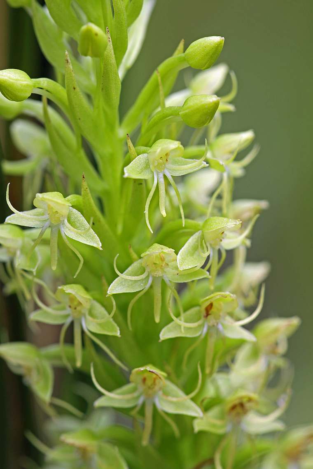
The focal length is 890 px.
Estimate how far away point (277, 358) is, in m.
0.150
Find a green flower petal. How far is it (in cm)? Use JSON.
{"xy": [177, 405], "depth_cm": 13.1}
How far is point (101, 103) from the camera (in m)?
0.130
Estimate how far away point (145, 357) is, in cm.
13.5
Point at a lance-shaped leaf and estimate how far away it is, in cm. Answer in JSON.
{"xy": [80, 105], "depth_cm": 12.7}
